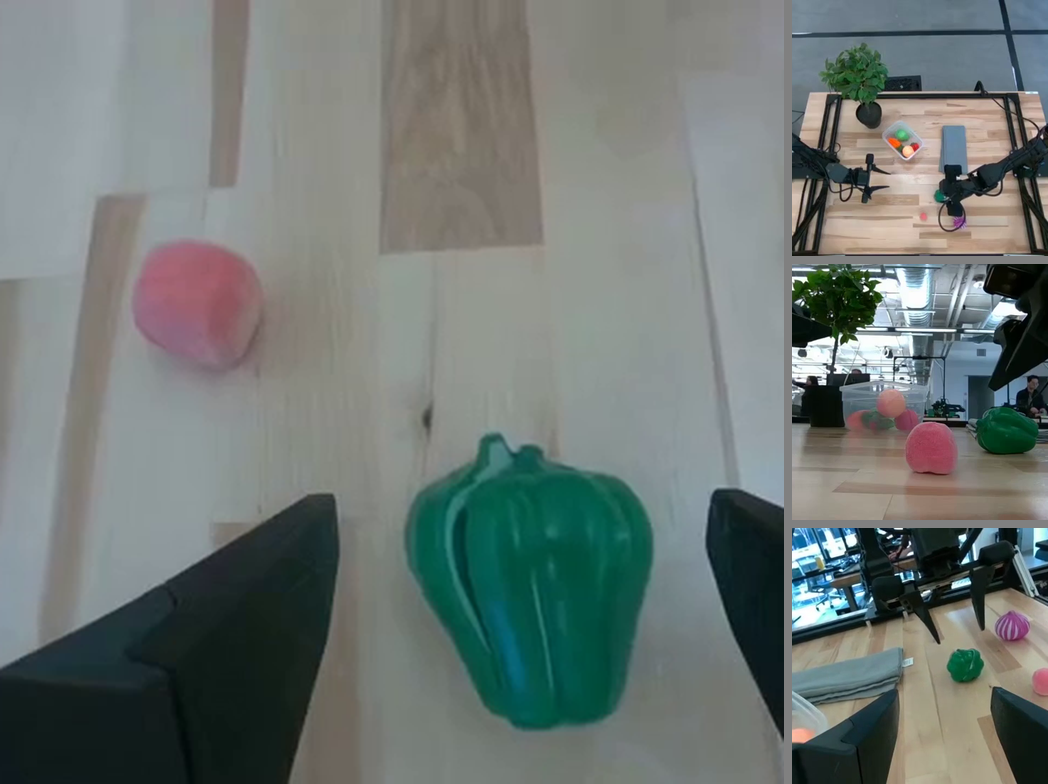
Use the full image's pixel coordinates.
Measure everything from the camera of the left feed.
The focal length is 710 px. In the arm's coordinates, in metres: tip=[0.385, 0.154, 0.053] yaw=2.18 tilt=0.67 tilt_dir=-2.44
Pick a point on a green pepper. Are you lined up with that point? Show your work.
Green pepper: pixel (534, 571)
Going straight down, the gripper lands at: (523, 536)
Error right in the picture ≈ 0.002 m
Error up in the picture ≈ -0.006 m
Picture right, in the arm's axes = (cos(yaw), sin(yaw)) = (cos(2.18), sin(2.18)) = (-0.572, 0.820)
Picture up, in the arm's axes = (-sin(yaw), cos(yaw)) = (-0.820, -0.572)
Move = error right × picture right + error up × picture up = 0.002 × (-0.572, 0.820) + (-0.006) × (-0.820, -0.572) = (0.004, 0.005) m
New position = tip + move = (0.385, 0.154) + (0.004, 0.005) = (0.389, 0.159) m
Length of the move = √(0.004² + 0.005²) = 0.006 m
Lined up (within 0.02 m)? 0.006 < 0.02, so yes
